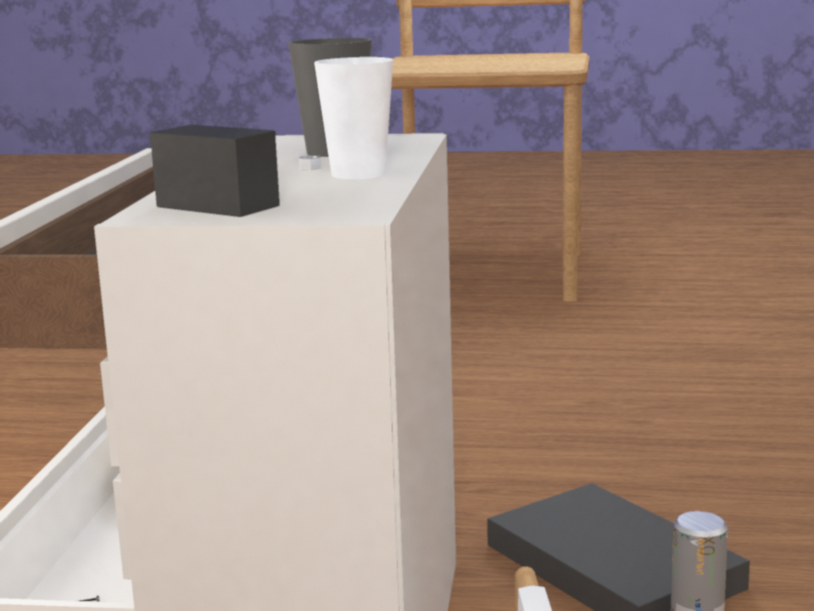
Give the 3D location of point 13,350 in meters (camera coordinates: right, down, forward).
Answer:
(-0.734, 0.083, 2.291)

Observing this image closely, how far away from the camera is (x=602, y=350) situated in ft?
7.146

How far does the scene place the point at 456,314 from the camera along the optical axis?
95.40 inches

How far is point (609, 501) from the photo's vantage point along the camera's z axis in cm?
150.7

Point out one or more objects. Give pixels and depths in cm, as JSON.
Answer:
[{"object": "nut", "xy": [309, 162], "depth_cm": 111.3}]

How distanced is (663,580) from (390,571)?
467 millimetres

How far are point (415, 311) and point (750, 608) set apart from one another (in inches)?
22.27

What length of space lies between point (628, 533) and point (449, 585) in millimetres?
222

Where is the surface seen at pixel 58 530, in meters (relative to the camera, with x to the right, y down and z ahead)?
(-0.354, 0.228, 1.247)

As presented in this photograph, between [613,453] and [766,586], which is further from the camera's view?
[613,453]

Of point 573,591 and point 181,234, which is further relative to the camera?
point 573,591

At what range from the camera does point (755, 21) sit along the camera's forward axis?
13.392ft

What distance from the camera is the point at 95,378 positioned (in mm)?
2123

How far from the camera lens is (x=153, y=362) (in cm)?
93.2

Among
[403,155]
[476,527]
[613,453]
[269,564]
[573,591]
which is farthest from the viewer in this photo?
[613,453]

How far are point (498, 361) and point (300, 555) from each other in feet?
3.949

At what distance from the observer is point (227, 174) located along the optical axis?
36.23 inches

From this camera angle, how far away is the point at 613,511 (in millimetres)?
1480
